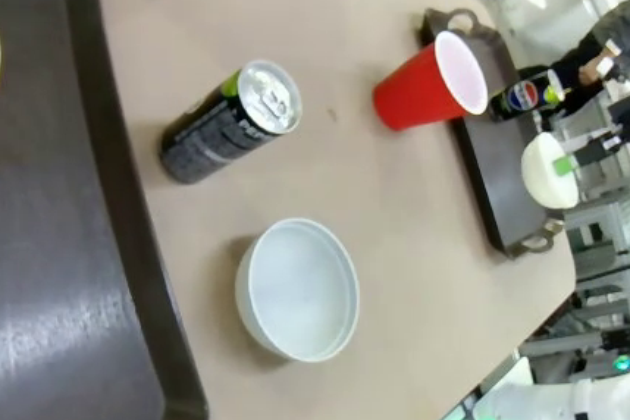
Give me the range from the camera to the white bowl at (295, 282). Give it in cm. Answer: I'd estimate 46cm.
How far does the dark can at (256, 106) sit from the red cup at (439, 87)? Give it in cm. Answer: Roughly 28cm.
I need the width of the dark can at (256, 106). Give it in cm. Answer: Somewhere near 5cm.
What's the depth of the dark can at (256, 106) in this frame? Give it in cm. Answer: I'd say 33cm.
